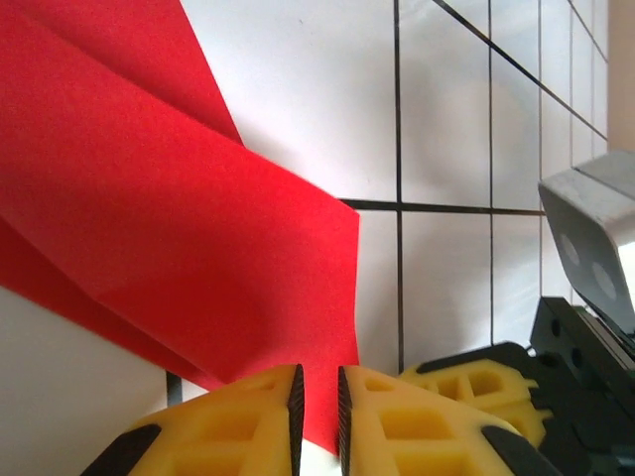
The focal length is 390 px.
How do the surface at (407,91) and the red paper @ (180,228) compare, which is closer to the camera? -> the red paper @ (180,228)
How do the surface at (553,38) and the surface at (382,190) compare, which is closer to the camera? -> the surface at (382,190)
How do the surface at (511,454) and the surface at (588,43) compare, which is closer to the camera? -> the surface at (511,454)
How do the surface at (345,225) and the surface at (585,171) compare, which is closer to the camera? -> the surface at (585,171)
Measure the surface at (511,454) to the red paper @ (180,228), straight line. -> roughly 79 millimeters
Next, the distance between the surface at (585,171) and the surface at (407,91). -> roughly 84 millimeters
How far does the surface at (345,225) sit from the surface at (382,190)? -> roughly 30 millimeters
